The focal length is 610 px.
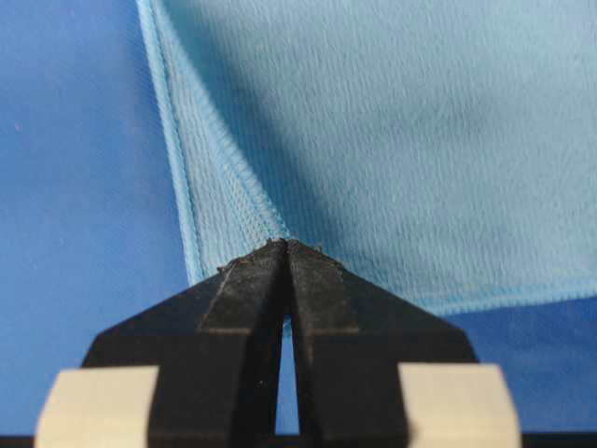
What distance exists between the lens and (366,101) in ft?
0.620

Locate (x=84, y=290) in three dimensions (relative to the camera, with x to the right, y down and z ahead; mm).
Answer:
(-72, 20, 209)

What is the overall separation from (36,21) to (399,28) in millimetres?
123

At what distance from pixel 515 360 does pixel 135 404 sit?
14.9cm

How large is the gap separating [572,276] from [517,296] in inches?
0.70

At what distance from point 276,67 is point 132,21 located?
0.173 feet

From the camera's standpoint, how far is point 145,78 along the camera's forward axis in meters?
0.201

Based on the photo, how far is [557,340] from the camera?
0.614 feet

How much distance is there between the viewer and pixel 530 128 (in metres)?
0.188

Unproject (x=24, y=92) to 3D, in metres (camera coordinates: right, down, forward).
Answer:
(-0.095, -0.049, 0.213)

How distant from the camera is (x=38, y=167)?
0.213 metres

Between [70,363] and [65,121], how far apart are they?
84mm

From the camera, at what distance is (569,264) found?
18.7 cm

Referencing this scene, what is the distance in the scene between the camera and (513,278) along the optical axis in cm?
18.7

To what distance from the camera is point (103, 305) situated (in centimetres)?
21.1

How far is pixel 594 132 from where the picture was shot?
18.8 centimetres

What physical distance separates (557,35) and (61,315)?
7.44 inches

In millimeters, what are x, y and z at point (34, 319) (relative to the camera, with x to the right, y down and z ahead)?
(-91, 30, 212)
